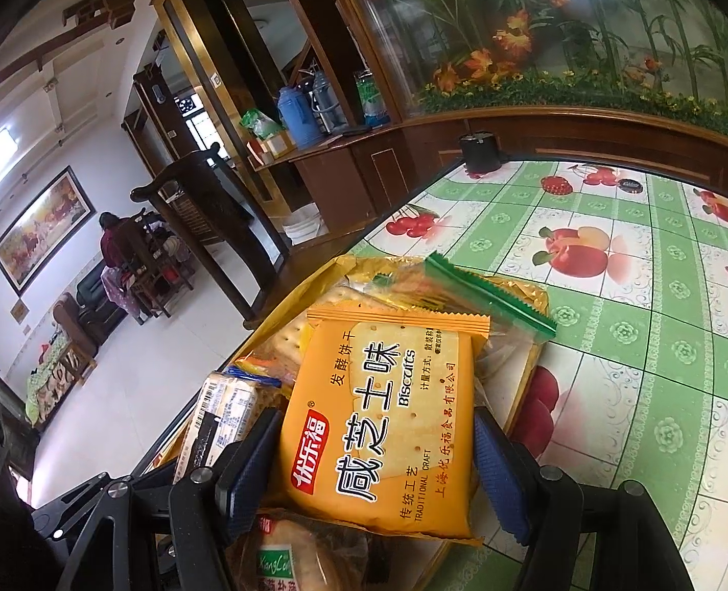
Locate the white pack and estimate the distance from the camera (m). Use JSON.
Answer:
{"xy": [222, 421], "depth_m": 0.136}

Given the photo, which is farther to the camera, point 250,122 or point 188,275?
point 188,275

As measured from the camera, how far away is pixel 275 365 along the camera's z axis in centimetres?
16.4

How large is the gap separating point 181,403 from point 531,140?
2129 mm

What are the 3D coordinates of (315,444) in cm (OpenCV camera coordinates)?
(-1.6, 4.9, 9.5)

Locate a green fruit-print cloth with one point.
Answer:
(647, 304)

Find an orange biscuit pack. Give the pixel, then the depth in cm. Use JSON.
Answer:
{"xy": [381, 426], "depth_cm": 9.8}

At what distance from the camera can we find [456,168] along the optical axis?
0.475 metres

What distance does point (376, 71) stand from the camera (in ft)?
3.508

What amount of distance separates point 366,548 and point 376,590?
0.023 meters

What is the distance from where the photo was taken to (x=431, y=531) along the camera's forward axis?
7.5 cm

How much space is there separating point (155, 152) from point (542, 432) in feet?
16.058

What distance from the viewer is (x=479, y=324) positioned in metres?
0.125

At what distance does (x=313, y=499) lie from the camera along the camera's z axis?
82mm

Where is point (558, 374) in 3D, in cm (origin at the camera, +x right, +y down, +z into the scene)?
(12.1, 4.7, 16.4)

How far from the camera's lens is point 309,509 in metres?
0.082

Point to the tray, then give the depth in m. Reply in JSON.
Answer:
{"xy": [524, 380], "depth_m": 0.134}

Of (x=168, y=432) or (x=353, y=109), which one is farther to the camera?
(x=353, y=109)

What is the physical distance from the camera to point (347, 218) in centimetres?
159.5

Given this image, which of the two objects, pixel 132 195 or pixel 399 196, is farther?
pixel 399 196

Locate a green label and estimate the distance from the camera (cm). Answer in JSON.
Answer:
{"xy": [275, 561], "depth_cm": 9.1}

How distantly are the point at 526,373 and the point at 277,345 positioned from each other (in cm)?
13.5
